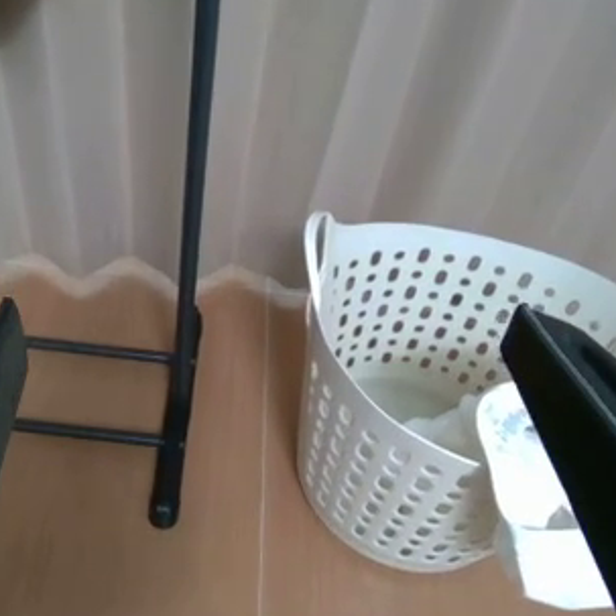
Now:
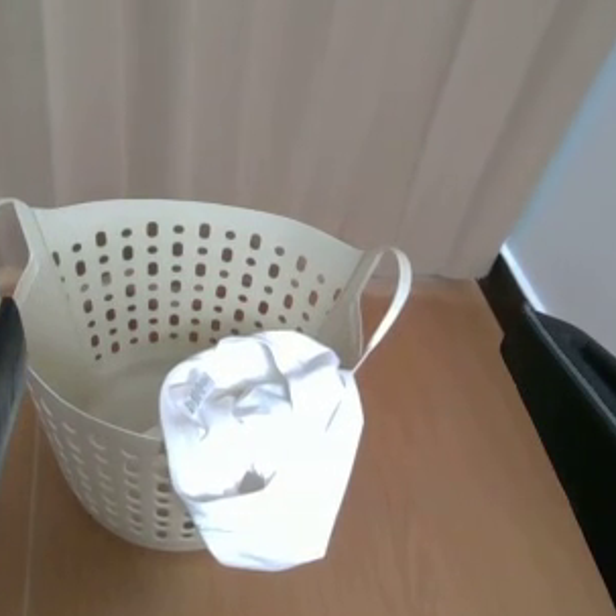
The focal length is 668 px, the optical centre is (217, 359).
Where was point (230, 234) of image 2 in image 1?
[499, 270]
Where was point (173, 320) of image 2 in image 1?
[411, 344]
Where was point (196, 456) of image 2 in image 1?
[514, 483]
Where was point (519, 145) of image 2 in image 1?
out of view
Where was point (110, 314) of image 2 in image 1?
[357, 330]
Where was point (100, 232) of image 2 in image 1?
[377, 252]
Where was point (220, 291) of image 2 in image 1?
[469, 323]
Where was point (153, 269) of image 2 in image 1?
[410, 293]
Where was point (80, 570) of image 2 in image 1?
[309, 573]
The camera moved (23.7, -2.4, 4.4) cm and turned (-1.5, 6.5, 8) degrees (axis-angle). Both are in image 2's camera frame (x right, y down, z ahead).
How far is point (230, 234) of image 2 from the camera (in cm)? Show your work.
In image 1: (499, 270)
Lens distortion: small
With the camera's turn undone = (499, 270) rotated by (1.5, -6.5, -8) degrees = (399, 224)
Parallax in x = 399 - 230 = 169 px
Pixels from centre = 399 - 217 = 182 px
Depth = (focal length * move right - pixels from centre * move ahead) / parallax = (668 * 23.7 - 182 * 4.4) / 169 = (15831.6 - 800.8) / 169 = 15030.8 / 169 = 88.9 cm
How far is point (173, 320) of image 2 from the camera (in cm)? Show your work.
In image 1: (411, 344)
Lens distortion: small
With the camera's turn undone = (411, 344) rotated by (1.5, -6.5, -8) degrees = (327, 306)
Parallax in x = 327 - 173 = 154 px
Pixels from centre = 327 - 217 = 110 px
Depth = (focal length * move right - pixels from centre * move ahead) / parallax = (668 * 23.7 - 110 * 4.4) / 154 = (15831.6 - 484) / 154 = 15347.6 / 154 = 99.7 cm
